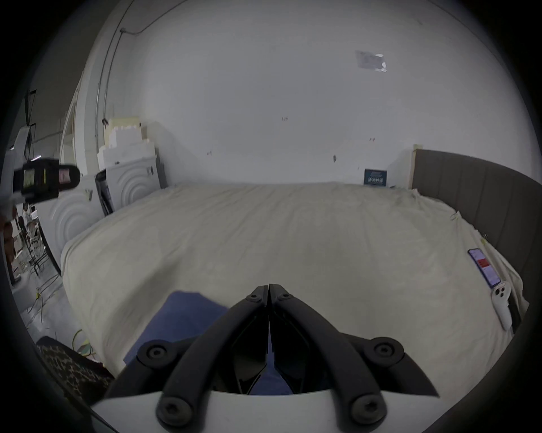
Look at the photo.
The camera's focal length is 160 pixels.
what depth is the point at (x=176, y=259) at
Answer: 35.1 centimetres.
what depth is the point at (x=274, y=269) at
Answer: 32.1 centimetres.
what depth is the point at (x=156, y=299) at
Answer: 23.3 centimetres.
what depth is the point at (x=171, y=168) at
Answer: 136.4 centimetres.
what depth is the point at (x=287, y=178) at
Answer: 113.2 centimetres.
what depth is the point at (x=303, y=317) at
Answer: 6.5 centimetres.
